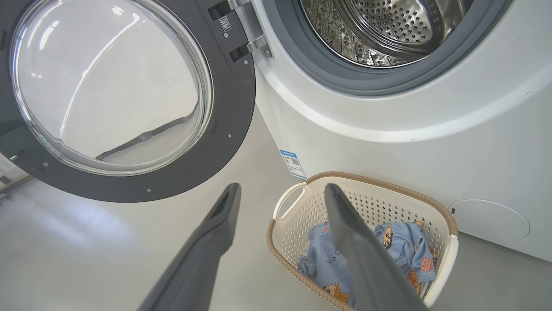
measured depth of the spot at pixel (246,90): 16 in
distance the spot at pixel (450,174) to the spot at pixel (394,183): 4 in
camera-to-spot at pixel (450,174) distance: 12 in
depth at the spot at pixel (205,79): 14 in
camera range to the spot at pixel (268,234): 16 in
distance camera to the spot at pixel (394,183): 15 in
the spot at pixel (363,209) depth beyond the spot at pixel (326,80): 4 in
